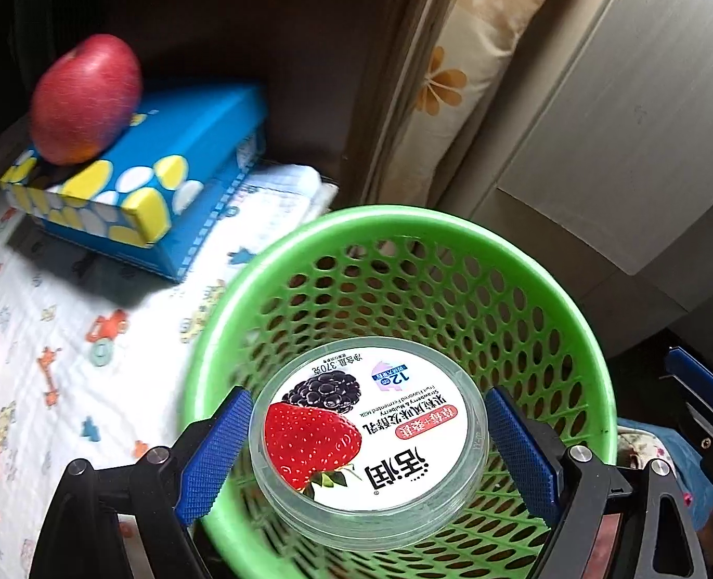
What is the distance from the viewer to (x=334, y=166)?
28.1 cm

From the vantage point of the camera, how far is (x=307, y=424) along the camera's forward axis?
10.5 cm

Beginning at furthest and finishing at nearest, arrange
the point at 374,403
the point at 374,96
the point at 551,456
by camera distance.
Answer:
1. the point at 374,96
2. the point at 374,403
3. the point at 551,456

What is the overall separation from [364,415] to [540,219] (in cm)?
53.4

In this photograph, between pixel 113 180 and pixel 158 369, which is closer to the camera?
pixel 113 180

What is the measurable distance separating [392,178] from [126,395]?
0.632 m

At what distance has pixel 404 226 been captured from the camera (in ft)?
0.704

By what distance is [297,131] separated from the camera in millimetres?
256

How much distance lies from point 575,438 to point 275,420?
0.709 ft

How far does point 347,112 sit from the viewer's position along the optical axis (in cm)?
23.2

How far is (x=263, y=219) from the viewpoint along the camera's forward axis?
0.806 feet

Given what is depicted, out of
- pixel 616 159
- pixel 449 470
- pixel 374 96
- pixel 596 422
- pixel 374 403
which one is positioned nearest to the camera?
pixel 449 470

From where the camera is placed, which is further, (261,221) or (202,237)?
(261,221)

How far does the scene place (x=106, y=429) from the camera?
0.478 ft

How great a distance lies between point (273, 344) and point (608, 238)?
23.02 inches

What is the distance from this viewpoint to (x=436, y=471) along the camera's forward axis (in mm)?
88

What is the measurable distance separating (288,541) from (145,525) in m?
0.134

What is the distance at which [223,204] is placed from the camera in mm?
241

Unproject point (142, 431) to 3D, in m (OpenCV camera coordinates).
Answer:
(-0.133, 0.085, 0.152)

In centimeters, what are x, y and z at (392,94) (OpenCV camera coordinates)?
(3.0, -17.3, 24.5)

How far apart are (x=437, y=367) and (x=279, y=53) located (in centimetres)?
24.8

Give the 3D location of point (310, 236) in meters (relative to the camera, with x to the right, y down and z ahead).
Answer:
(-0.027, -0.031, 0.185)

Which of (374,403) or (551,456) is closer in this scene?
(551,456)
